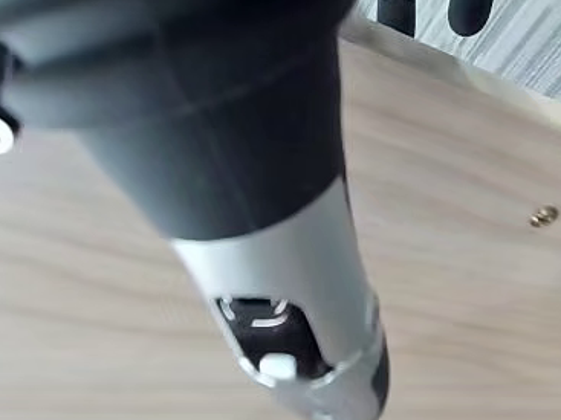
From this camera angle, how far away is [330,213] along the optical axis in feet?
0.212

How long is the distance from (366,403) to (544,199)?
0.112 m

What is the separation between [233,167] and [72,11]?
0.071ft

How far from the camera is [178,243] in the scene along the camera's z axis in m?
0.065

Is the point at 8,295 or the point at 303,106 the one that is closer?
the point at 303,106

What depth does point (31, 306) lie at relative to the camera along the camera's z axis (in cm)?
16.7

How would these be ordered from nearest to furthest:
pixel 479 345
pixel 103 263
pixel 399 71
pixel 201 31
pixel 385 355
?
pixel 201 31 → pixel 385 355 → pixel 399 71 → pixel 103 263 → pixel 479 345

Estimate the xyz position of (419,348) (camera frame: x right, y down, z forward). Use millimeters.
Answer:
(65, 64, 212)

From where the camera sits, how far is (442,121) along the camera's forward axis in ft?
0.437

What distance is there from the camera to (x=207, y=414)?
226mm

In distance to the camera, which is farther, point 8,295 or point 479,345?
point 479,345

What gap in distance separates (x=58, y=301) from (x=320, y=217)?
13.2cm

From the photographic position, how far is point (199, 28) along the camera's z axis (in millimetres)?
44

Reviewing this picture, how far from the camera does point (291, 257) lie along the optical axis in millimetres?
63

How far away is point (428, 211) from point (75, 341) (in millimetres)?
134

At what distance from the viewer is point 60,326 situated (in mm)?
174

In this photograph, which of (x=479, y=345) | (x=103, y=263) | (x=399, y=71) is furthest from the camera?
(x=479, y=345)

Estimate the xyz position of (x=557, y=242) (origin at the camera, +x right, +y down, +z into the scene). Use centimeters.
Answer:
(10.9, 1.3, 17.1)

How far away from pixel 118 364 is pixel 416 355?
128mm

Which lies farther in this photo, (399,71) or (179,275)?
(179,275)

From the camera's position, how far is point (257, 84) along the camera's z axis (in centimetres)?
4.9

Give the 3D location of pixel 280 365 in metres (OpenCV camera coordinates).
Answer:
(0.000, 0.025, 0.078)

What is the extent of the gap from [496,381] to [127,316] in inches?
7.43
